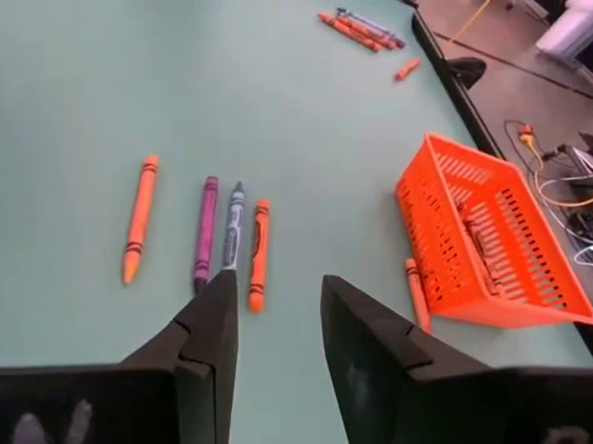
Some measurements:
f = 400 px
To reach the orange crayon at (261,211) in this image, which way should the orange slotted plastic bin at (525,307) go vertically?
Up
Is the orange crayon at (261,211) sitting left or right of the orange slotted plastic bin at (525,307) in the photo?
Left
In the picture, is the grey-blue crayon at (236,197) further left or further right than the orange slotted plastic bin at (525,307)?
Left
